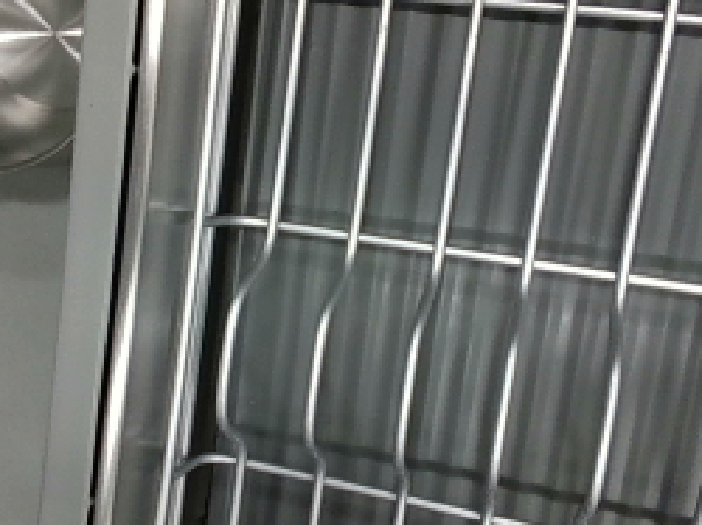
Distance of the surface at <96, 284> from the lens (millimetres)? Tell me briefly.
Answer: 247 mm, roughly.
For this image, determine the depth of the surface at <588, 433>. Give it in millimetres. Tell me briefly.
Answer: Around 311 mm.
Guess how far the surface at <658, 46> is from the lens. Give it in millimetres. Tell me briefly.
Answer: 280 mm from the camera.
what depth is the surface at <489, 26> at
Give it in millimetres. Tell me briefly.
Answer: Somewhere near 300 mm.
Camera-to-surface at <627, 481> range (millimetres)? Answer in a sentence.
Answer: It's roughly 310 mm from the lens.
